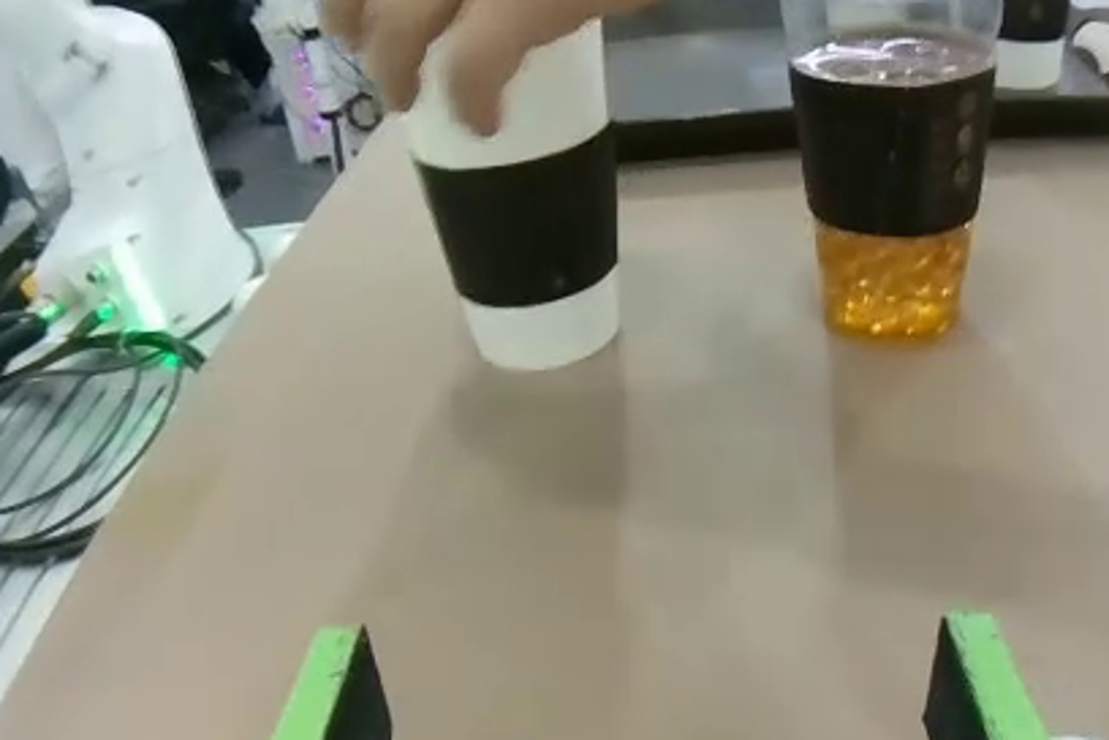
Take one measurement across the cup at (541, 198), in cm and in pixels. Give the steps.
Actual size ≈ 6.7 cm
Edges: (433, 212), (614, 190)
Size in the image = √((614 - 433)² + (212 - 190)²) = 182 px
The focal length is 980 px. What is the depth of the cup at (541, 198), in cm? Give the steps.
Depth = focal length × actual size / size in the image = 980 × 6.7 / 182 = 36.1 cm
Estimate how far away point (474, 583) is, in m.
0.291
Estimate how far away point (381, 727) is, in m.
0.129
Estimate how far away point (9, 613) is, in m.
0.489
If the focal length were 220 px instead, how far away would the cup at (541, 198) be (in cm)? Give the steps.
Depth = focal length × actual size / size in the image = 220 × 6.7 / 182 = 8.1 cm
